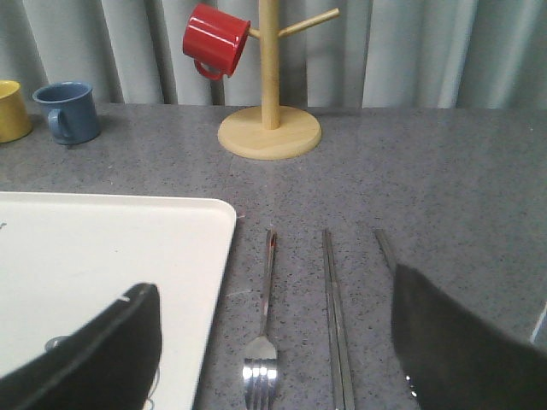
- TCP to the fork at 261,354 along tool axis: 15.9 cm
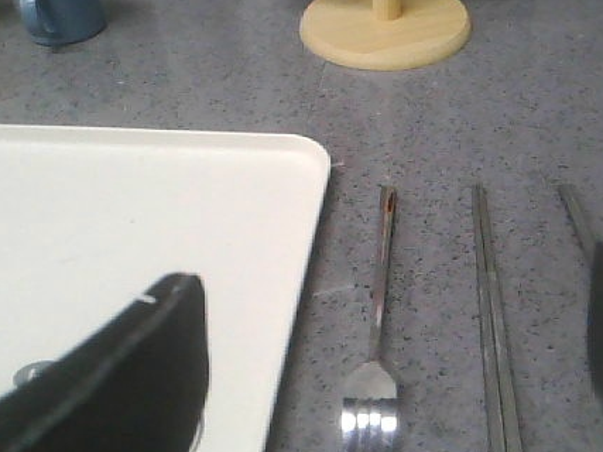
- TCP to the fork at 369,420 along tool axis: 14.5 cm
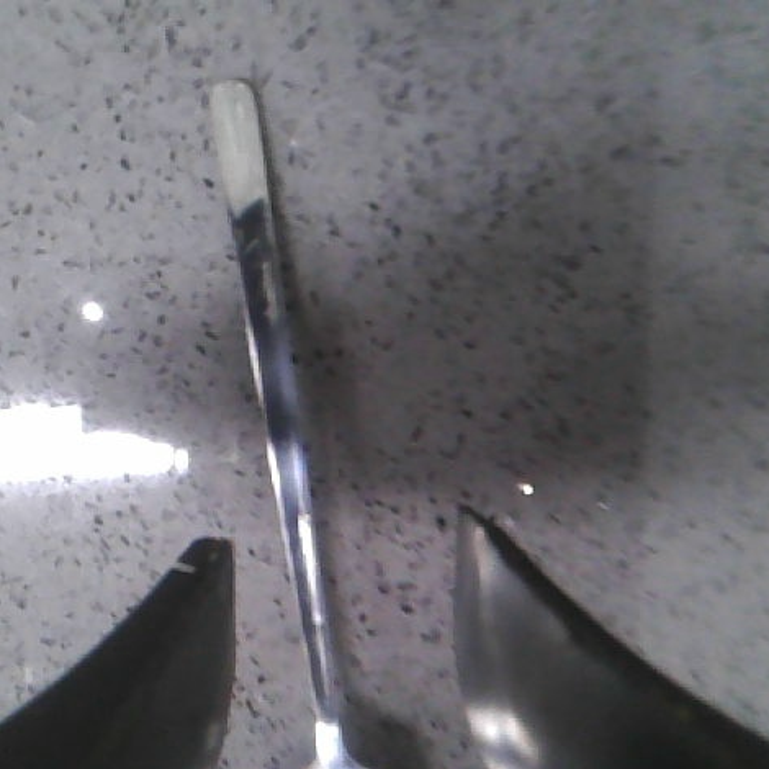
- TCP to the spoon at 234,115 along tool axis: 6.7 cm
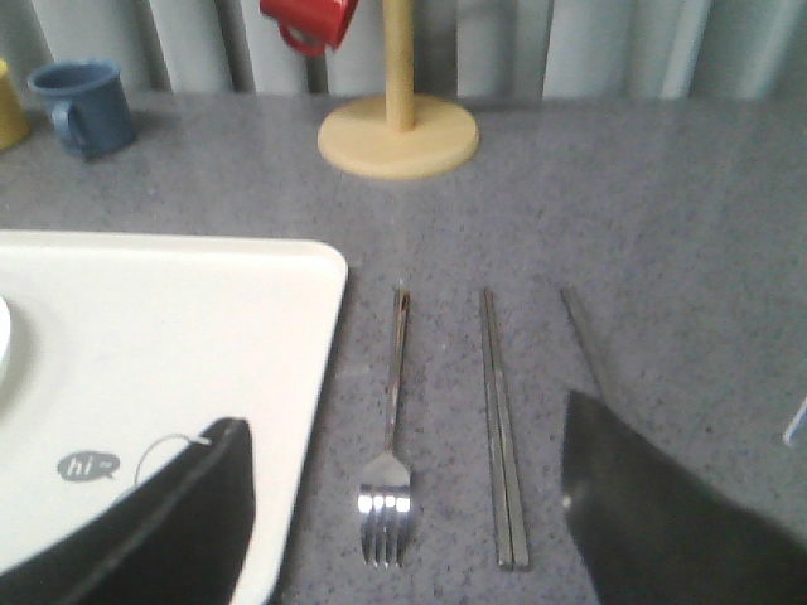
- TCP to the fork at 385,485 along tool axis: 15.5 cm
